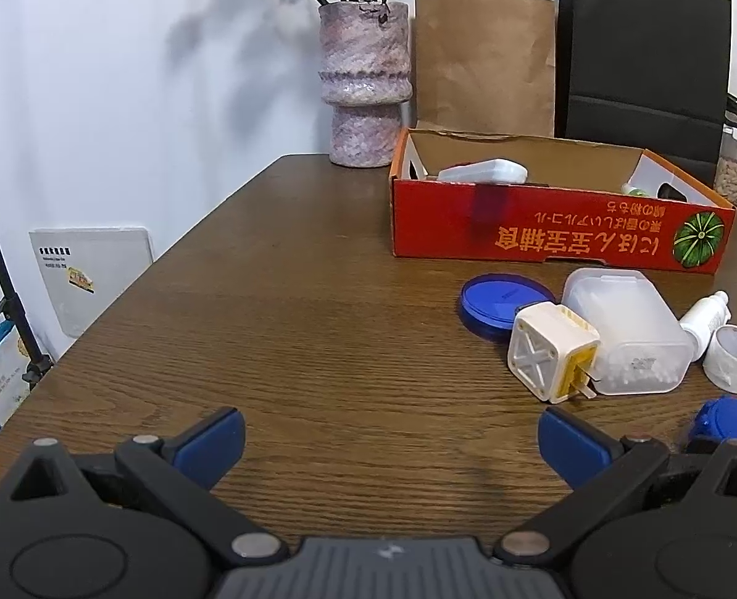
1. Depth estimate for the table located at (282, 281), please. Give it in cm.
37.5 cm
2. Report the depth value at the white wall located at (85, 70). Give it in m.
0.744 m
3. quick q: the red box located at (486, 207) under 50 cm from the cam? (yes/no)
Yes
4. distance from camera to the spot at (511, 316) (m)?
0.296 m
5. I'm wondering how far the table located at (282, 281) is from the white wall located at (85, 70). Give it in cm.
79.3 cm
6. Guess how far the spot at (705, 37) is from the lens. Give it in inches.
17.4 in
